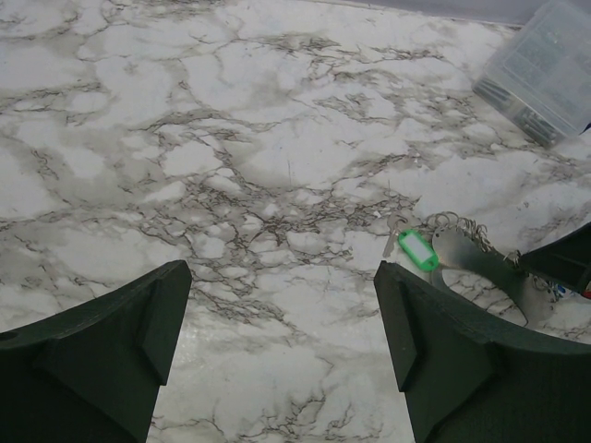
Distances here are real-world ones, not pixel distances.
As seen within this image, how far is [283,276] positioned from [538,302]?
0.883ft

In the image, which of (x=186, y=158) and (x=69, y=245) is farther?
(x=186, y=158)

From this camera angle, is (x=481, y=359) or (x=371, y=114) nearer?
(x=481, y=359)

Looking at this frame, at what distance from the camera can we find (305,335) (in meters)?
0.329

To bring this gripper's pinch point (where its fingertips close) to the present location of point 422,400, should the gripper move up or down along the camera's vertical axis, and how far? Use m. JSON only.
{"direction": "down", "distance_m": 0.030}

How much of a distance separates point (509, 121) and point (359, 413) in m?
0.394

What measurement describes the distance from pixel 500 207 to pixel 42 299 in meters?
0.469

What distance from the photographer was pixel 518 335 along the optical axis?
76mm

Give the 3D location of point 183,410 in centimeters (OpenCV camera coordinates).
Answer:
(-9.5, 15.1, 29.4)

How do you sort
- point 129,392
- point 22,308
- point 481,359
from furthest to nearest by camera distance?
point 22,308
point 129,392
point 481,359

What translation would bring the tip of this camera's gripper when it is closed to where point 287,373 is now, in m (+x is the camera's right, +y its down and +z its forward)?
(-0.003, 0.110, 0.167)

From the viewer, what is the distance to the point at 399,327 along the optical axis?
123 mm

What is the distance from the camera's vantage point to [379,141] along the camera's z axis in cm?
41.5

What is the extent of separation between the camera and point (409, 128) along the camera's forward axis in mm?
429

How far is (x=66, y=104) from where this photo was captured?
1.223 ft

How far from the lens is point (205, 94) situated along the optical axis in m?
0.403

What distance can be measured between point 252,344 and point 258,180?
6.39 inches

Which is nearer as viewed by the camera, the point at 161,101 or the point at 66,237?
the point at 66,237

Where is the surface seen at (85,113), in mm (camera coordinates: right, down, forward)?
(-222, -117, 373)

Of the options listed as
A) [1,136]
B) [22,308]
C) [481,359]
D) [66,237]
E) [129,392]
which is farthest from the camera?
[1,136]

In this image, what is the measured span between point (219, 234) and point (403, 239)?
186 millimetres

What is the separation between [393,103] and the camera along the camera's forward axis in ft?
1.437

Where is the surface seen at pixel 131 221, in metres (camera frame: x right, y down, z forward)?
(-0.158, -0.004, 0.341)

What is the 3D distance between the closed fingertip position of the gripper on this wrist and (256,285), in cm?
19.5

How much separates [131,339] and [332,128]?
35.4 cm

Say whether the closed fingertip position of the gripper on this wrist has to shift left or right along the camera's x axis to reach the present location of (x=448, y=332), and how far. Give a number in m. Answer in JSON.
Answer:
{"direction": "right", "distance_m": 0.041}

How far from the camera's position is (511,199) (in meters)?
0.415
